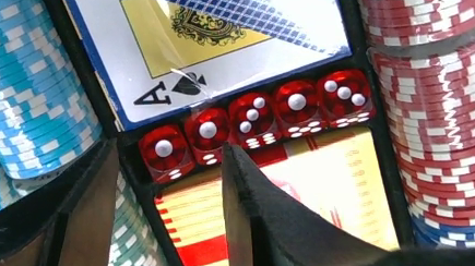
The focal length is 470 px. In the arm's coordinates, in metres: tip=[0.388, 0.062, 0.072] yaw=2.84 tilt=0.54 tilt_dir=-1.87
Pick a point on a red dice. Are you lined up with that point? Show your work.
Red dice: at (165, 155)
Going straight down, the gripper lands at: (172, 114)
Offset right in the image ≈ -0.003 m
Offset up in the image ≈ -0.016 m
Image right, in the arm's axes = (cos(yaw), sin(yaw)) = (cos(2.84), sin(2.84)) = (-0.955, 0.297)
Image up, in the arm's axes = (-sin(yaw), cos(yaw)) = (-0.297, -0.955)
Move = offset right × image right + offset up × image up = -0.003 × (-0.955, 0.297) + (-0.016) × (-0.297, -0.955) = (0.008, 0.014) m
New position = tip + move = (0.388, 0.062) + (0.008, 0.014) = (0.396, 0.076) m
Length of the move = √(0.008² + 0.014²) = 0.016 m
Lined up (within 0.02 m)? 0.016 < 0.02, so yes
